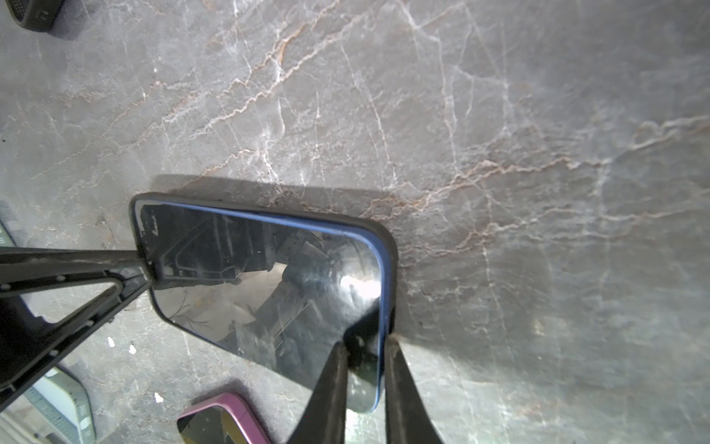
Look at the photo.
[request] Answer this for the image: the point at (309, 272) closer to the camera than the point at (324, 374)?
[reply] no
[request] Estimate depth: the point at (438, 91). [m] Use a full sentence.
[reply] Looking through the camera, the point at (438, 91) is about 0.082 metres away.
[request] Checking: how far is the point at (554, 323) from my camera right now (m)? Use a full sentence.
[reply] From the look of it, the point at (554, 323) is 0.083 metres from the camera.
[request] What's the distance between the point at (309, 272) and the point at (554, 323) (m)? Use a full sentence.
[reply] Going straight from the point at (309, 272) to the point at (554, 323) covers 0.087 metres.
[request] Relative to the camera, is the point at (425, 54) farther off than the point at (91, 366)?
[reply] no
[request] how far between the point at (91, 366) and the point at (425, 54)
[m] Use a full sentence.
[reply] distance from the point at (91, 366) to the point at (425, 54) is roughly 0.355 metres
